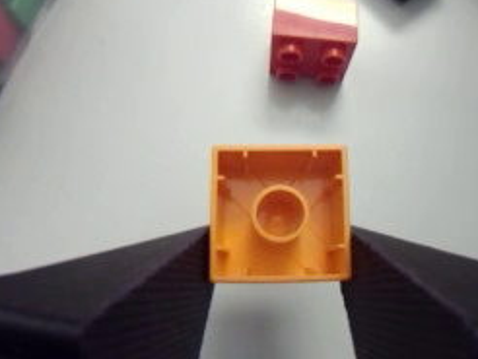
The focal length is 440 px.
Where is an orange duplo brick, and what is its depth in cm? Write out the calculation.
Pixel: (280, 228)
Endpoints: (279, 148), (279, 280)
Apparent size = 280 - 148 = 132 px
Real size ~ 3.1 cm
Depth = focal length * real size / apparent size = 440 * 3.1 / 132 = 10.3 cm
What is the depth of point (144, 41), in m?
0.187
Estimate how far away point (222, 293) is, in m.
0.150
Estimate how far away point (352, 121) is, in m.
0.177
